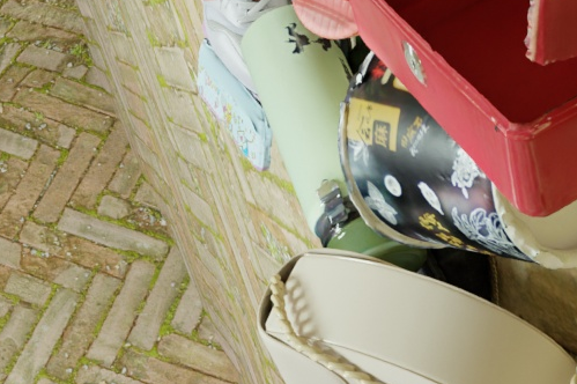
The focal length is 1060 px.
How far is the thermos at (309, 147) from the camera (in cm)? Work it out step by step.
Opposite edges: (282, 6), (388, 263)
Actual span parallel to the image plane ≈ 20.7 cm
Apparent span = √((388 − 282)² + (263 − 6)²) = 278 px
Depth = focal length × actual span / apparent span = 1060 × 20.7 / 278 = 78.9 cm
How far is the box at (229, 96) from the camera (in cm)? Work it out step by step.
Opposite edges: (198, 56), (270, 157)
Actual span parallel to the image plane ≈ 13.3 cm
Apparent span = √((270 − 198)² + (157 − 56)²) = 124 px
Depth = focal length × actual span / apparent span = 1060 × 13.3 / 124 = 113.7 cm
